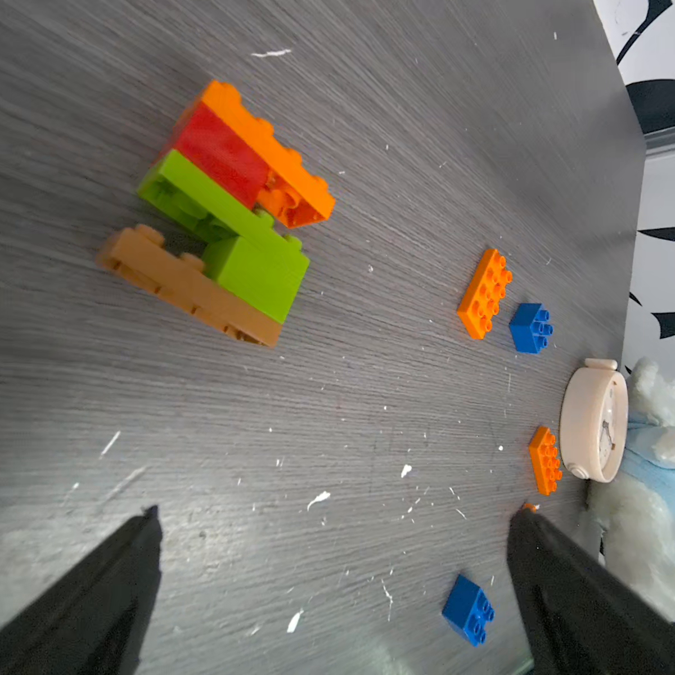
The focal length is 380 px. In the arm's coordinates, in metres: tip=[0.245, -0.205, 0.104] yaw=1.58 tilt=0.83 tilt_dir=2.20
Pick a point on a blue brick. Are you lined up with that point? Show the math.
Blue brick: pixel (467, 610)
Where the gripper would land if lowered straight down: (187, 447)
Gap right in the image ≈ 0.208 m
Gap up in the image ≈ -0.160 m
Image right, in the arm's axes = (cos(yaw), sin(yaw)) = (cos(1.58), sin(1.58)) = (-0.009, 1.000)
Image up, in the arm's axes = (-sin(yaw), cos(yaw)) = (-1.000, -0.009)
Move = gap right × image right + gap up × image up = 0.208 × (-0.009, 1.000) + (-0.160) × (-1.000, -0.009) = (0.158, 0.209) m
Goal = tip + move = (0.245, -0.205) + (0.158, 0.209) = (0.403, 0.004) m
Length of the move = √(0.158² + 0.209²) = 0.262 m
Lined up (within 0.02 m)? 0.262 ≥ 0.02, so no
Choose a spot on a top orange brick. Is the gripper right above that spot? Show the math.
Top orange brick: pixel (485, 291)
Where the gripper would land if lowered straight down: (187, 447)
Gap right in the image ≈ 0.226 m
Gap up in the image ≈ 0.070 m
Image right, in the arm's axes = (cos(yaw), sin(yaw)) = (cos(1.58), sin(1.58)) = (-0.009, 1.000)
Image up, in the arm's axes = (-sin(yaw), cos(yaw)) = (-1.000, -0.009)
Move = gap right × image right + gap up × image up = 0.226 × (-0.009, 1.000) + 0.070 × (-1.000, -0.009) = (-0.072, 0.225) m
Goal = tip + move = (0.245, -0.205) + (-0.072, 0.225) = (0.173, 0.020) m
Length of the move = √((-0.072)² + 0.225²) = 0.236 m
Lined up (within 0.02 m)? 0.236 ≥ 0.02, so no
